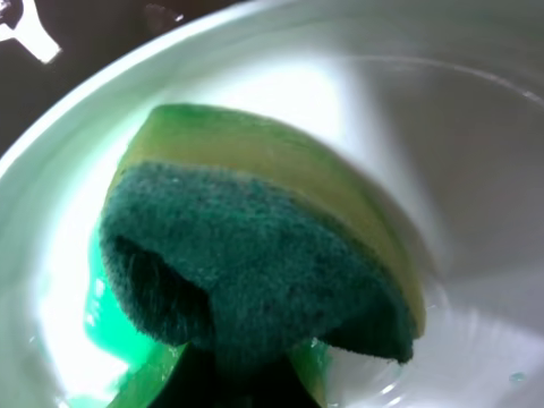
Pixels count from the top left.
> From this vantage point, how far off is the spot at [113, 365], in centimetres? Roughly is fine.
The spot at [113, 365] sits about 10 centimetres away.
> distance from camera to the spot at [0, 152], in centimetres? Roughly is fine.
That's 7 centimetres.
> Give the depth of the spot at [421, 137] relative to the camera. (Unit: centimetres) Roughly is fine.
Roughly 8 centimetres from the viewpoint.
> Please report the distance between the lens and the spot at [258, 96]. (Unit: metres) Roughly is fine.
0.07 metres.
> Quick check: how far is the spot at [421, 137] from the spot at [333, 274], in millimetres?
It comes to 35 millimetres.
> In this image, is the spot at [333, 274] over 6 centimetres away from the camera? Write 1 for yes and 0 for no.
1
